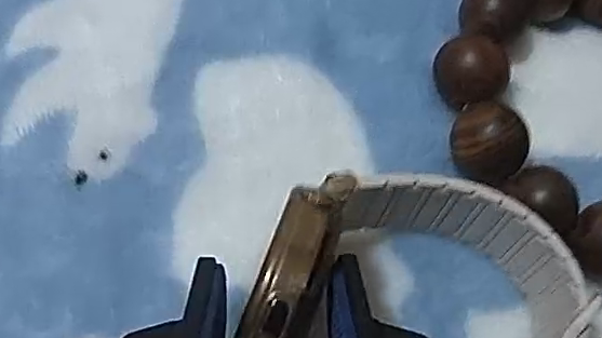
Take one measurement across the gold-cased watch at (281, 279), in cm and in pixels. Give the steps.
Physical span ≈ 1.2 cm
Edges: (258, 271), (322, 293)
Span in the image = √((322 - 258)² + (293 - 271)²) = 68 px
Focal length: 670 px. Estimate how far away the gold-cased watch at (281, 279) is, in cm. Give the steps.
Depth = focal length · physical span / span in the image = 670 · 1.2 / 68 = 11.8 cm
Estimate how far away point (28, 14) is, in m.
0.180
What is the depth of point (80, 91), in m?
0.168
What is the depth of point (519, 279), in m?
0.145
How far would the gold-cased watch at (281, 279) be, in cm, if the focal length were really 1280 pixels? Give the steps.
Depth = focal length · physical span / span in the image = 1280 · 1.2 / 68 = 22.6 cm
